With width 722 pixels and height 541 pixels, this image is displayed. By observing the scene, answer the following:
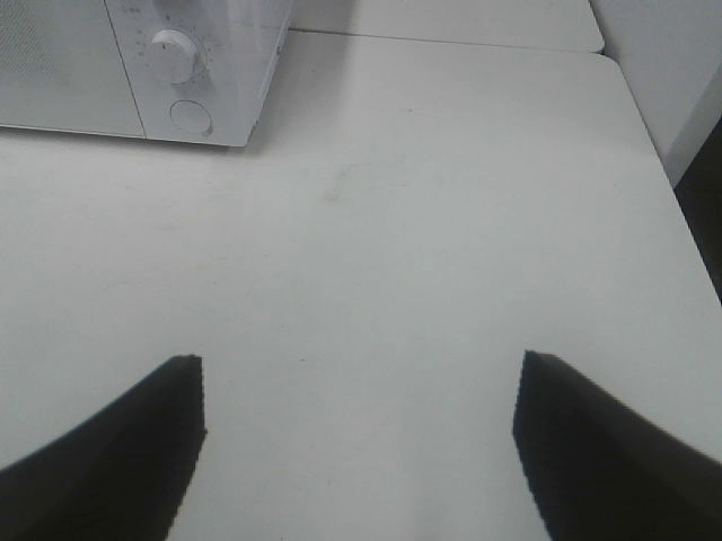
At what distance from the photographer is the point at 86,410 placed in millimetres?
370

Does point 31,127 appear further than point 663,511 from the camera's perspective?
Yes

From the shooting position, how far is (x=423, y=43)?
0.680 meters

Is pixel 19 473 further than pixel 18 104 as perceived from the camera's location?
No

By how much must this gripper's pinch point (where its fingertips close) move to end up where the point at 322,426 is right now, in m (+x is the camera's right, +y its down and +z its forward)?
(-0.026, 0.085, 0.249)

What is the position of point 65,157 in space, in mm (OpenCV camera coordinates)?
(-272, -84, 523)

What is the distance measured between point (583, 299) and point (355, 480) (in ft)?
0.748

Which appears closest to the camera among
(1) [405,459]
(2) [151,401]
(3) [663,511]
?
(3) [663,511]

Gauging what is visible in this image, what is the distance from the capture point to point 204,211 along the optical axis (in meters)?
0.488

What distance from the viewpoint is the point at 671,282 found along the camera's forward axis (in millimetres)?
462

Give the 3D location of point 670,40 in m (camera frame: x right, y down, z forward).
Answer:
(0.304, -0.206, 0.560)

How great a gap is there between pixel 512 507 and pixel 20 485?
1.075 ft

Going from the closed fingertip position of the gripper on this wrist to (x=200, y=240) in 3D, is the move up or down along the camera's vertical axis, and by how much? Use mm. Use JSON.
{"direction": "up", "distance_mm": 38}

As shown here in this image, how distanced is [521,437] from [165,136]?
0.475 metres

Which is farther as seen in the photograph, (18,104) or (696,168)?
(696,168)

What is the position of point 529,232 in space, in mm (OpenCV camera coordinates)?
(146, -14, 489)

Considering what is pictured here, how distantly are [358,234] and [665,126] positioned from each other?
0.332 m

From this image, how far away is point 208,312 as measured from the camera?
421 mm

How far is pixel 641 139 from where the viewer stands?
58.2 centimetres

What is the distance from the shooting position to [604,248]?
48.2 centimetres

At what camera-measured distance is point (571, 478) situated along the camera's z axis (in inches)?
3.79

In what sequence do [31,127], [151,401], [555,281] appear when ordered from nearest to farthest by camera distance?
[151,401], [555,281], [31,127]

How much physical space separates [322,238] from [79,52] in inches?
9.70

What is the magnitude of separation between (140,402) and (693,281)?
1.580 feet

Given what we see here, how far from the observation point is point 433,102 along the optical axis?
60.6 centimetres

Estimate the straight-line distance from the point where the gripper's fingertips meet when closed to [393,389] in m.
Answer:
0.276

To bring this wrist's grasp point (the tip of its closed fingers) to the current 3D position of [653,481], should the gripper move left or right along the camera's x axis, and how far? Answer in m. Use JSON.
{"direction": "right", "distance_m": 0.037}
